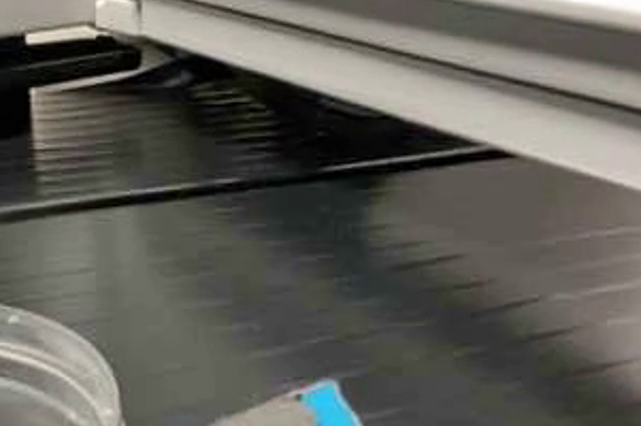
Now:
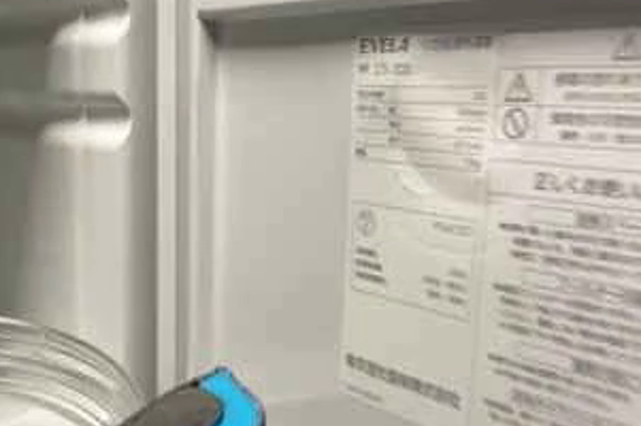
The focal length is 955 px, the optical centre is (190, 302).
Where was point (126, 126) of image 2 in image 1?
out of view
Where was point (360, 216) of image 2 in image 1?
out of view
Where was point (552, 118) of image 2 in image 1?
out of view
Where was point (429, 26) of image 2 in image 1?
out of view
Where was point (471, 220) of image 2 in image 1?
out of view
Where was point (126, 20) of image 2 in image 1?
out of view
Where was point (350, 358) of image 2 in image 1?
out of view
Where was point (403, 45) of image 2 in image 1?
out of view
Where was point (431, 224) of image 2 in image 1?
out of view
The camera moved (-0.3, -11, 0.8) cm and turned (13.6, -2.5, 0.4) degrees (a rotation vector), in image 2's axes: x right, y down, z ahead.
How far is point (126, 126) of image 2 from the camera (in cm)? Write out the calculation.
Match in image 1: out of view, so can't triangulate
Estimated depth ≈ 42.2 cm
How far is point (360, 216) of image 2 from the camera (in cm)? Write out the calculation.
Match in image 1: out of view, so can't triangulate
Estimated depth ≈ 31.1 cm
